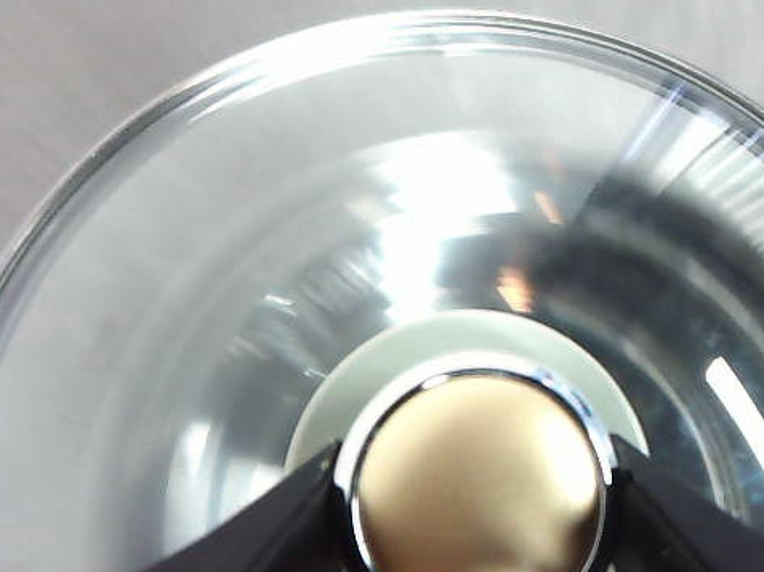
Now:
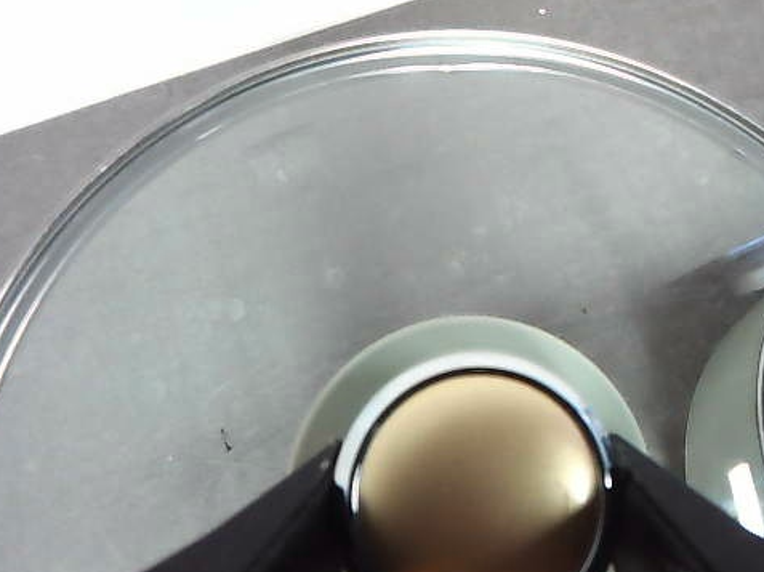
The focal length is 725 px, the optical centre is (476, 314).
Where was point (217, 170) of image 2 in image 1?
out of view
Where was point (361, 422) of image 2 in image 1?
moved
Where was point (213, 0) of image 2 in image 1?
out of view
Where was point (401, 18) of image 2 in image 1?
out of view
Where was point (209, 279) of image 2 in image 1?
out of view
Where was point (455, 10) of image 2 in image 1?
out of view
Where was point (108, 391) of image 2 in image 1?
out of view
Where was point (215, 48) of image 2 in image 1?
out of view
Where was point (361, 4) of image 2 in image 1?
out of view
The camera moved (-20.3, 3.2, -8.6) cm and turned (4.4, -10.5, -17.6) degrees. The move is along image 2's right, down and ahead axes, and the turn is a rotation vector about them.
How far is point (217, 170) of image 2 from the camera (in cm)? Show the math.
In image 1: out of view, so can't triangulate
Estimated depth ≈ 52.5 cm
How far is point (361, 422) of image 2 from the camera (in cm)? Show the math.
In image 1: it moved, so can't triangulate
Estimated depth ≈ 11.0 cm
